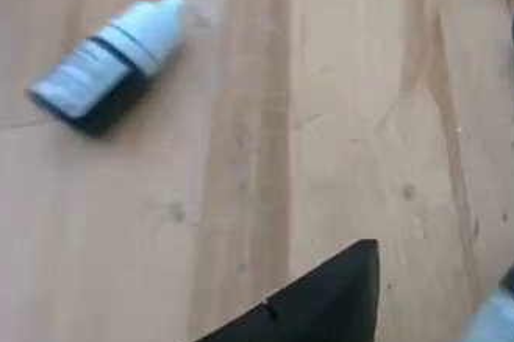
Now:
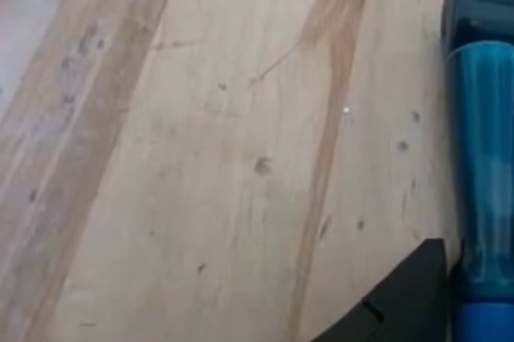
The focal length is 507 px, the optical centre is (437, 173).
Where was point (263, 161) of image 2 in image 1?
[407, 188]
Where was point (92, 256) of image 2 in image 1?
hidden
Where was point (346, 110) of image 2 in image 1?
[459, 129]
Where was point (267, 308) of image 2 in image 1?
[453, 304]
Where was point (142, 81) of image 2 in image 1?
[293, 155]
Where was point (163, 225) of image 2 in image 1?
hidden
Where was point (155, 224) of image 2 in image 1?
hidden
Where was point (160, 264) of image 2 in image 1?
hidden
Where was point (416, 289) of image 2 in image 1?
on the gripper
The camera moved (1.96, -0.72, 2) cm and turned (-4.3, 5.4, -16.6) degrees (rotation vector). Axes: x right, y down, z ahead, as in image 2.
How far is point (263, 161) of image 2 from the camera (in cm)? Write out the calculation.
In image 1: (407, 188)
Lens distortion: small
With the camera's turn undone = (407, 188) rotated by (4.3, -5.4, 16.6) degrees = (362, 134)
Disparity in x = 362 − 263 = 99 px
Pixels from centre = 362 − 437 = -75 px
Depth = (focal length × move right − pixels from centre × move ahead) / disparity = (507 × 1.96 − (-75) × 2) / 99 = (993.72 − (-150)) / 99 = 1143.72 / 99 = 11.6 cm
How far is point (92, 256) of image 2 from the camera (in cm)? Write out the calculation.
In image 1: hidden, so can't triangulate
Depth ≈ 10.4 cm
